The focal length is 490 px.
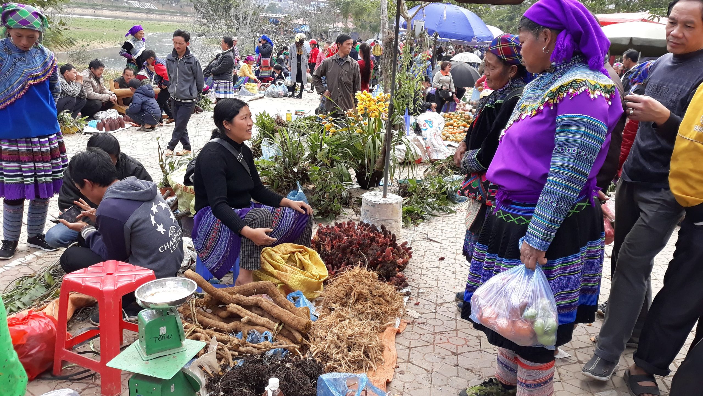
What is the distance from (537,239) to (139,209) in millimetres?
2286

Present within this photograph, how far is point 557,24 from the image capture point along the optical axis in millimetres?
1986

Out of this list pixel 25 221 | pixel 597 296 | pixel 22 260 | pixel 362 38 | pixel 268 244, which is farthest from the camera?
pixel 362 38

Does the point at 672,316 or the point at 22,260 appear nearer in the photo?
the point at 672,316

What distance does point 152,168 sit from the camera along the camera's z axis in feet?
23.0

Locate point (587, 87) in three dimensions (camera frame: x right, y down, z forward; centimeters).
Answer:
(93, -44, 193)

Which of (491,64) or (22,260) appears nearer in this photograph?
(491,64)

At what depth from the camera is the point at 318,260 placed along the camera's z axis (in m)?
3.89

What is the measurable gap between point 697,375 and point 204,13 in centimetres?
2454

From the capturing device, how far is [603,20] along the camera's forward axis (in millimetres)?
10625

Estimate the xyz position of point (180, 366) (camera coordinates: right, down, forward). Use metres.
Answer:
(-0.80, 0.78, 2.28)

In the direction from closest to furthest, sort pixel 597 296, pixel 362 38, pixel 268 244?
pixel 597 296, pixel 268 244, pixel 362 38

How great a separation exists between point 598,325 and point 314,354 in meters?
2.17

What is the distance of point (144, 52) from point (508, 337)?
10689 mm

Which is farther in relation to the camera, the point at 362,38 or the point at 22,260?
the point at 362,38

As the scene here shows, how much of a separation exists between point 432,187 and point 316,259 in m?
2.74

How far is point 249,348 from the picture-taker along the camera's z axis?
2895mm

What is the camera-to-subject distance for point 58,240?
3.88 m

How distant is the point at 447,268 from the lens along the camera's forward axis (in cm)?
450

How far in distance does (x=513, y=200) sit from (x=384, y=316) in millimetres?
1591

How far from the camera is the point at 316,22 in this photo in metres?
41.5

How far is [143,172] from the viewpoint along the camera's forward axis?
3986mm

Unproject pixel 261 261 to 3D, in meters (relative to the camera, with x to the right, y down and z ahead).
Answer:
(-0.67, 0.48, 3.67)
